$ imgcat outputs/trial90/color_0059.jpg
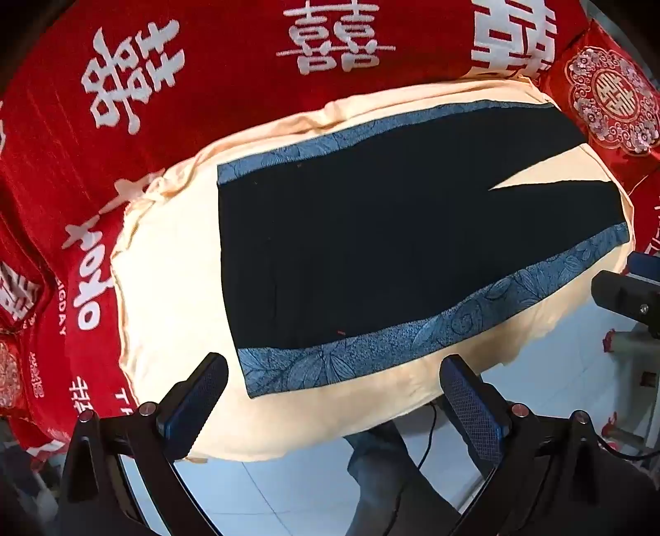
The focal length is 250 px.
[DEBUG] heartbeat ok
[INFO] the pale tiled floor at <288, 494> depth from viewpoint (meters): 0.755
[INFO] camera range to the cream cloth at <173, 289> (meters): 0.346
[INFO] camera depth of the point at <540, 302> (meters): 0.300
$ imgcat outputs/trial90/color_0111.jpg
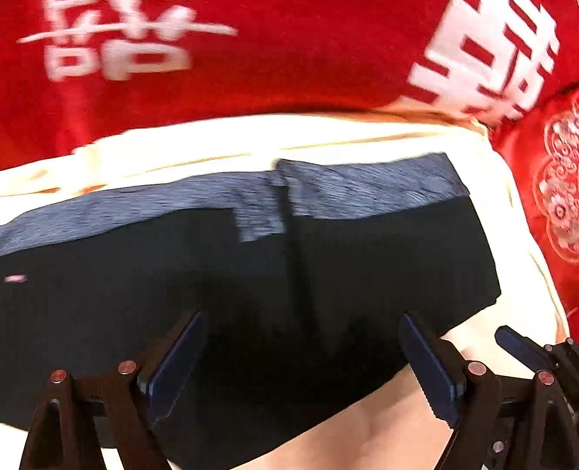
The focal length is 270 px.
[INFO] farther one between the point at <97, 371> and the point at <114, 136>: point at <114, 136>
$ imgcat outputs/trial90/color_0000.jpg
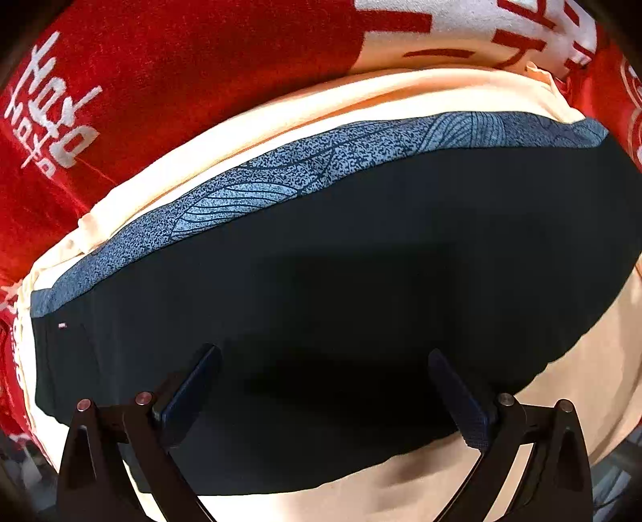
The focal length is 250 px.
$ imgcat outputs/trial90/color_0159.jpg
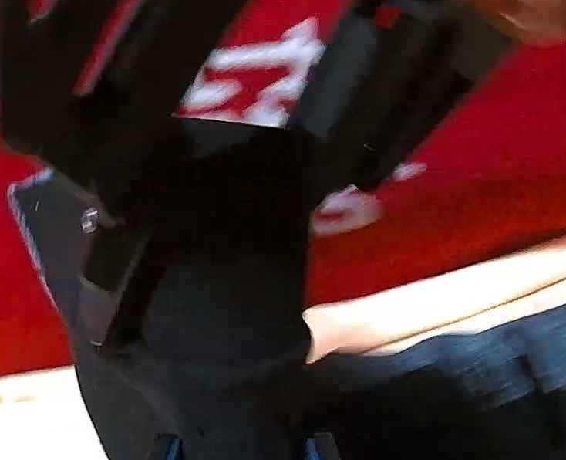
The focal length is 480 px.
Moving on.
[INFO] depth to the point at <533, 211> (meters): 0.362
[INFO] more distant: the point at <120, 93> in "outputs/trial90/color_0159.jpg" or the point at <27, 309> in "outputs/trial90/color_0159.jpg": point at <27, 309> in "outputs/trial90/color_0159.jpg"
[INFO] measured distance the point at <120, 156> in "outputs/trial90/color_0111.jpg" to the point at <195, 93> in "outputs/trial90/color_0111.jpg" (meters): 0.097
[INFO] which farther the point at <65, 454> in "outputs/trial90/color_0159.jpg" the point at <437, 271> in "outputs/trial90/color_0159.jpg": point at <437, 271> in "outputs/trial90/color_0159.jpg"
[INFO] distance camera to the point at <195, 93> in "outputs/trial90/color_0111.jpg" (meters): 0.199
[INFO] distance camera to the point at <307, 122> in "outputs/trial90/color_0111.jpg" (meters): 0.261
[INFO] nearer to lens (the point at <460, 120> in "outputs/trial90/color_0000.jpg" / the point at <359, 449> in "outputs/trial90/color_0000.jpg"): point at <359, 449> in "outputs/trial90/color_0000.jpg"
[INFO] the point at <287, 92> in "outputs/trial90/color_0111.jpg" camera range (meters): 0.226
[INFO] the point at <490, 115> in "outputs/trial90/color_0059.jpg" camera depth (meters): 0.344
